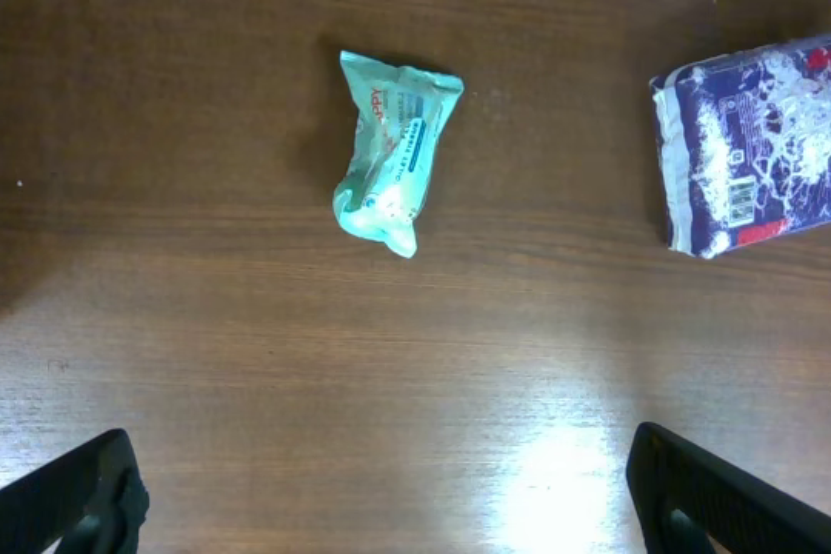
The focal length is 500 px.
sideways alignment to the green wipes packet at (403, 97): Right 0.011 m.
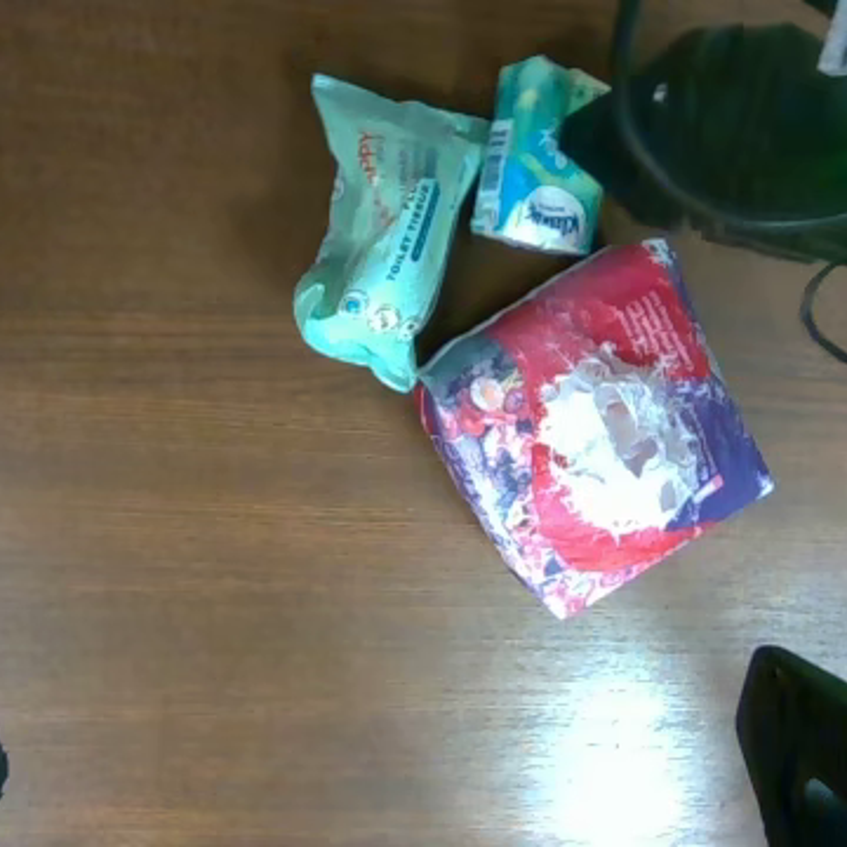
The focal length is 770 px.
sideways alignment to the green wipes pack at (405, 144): Right 0.015 m.
